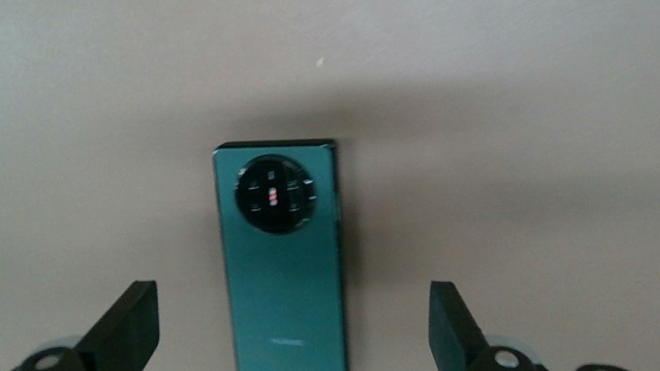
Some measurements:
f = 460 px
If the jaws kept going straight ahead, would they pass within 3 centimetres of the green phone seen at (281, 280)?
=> No
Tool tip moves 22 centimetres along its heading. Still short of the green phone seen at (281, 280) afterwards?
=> No
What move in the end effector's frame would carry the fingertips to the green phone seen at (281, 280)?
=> Left 1.4 centimetres, down 4.1 centimetres, forward 10.1 centimetres
